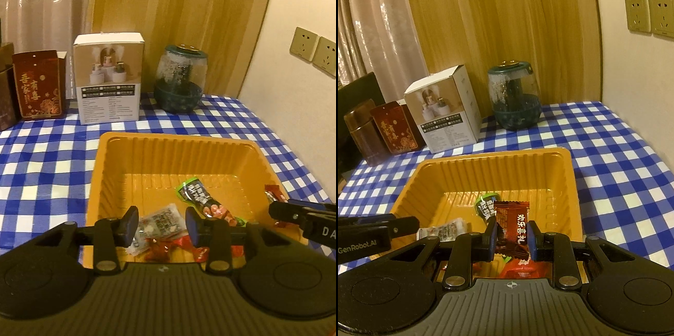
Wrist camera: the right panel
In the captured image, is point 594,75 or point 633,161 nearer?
point 633,161

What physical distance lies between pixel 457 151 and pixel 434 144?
68mm

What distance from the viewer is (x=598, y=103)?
53.3 centimetres

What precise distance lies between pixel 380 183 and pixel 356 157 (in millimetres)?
479

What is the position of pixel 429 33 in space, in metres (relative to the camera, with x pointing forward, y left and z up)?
(0.401, 0.210, 0.366)

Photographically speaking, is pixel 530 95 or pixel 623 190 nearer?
pixel 623 190

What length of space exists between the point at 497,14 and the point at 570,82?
0.950ft

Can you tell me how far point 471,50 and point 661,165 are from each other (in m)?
0.527

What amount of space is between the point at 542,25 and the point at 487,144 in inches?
14.03

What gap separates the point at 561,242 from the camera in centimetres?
8.1

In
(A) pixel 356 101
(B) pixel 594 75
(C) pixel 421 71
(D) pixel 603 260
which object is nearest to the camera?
(D) pixel 603 260

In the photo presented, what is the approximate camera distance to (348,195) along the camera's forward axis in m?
0.425

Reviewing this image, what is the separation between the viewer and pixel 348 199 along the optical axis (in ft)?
1.354

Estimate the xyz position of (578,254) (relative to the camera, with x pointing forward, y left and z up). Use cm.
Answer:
(8.0, -3.4, -4.0)

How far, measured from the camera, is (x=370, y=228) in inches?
4.33

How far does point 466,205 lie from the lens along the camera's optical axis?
33.0cm

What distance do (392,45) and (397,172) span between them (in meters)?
1.209

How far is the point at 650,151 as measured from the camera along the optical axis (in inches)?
12.92

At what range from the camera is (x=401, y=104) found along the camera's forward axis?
436 mm

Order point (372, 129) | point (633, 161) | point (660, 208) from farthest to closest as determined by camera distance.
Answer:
point (372, 129) > point (633, 161) > point (660, 208)

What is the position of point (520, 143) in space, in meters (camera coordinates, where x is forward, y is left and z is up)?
(0.439, -0.034, 0.057)

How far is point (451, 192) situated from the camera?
14.15 inches

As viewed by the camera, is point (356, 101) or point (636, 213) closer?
point (636, 213)
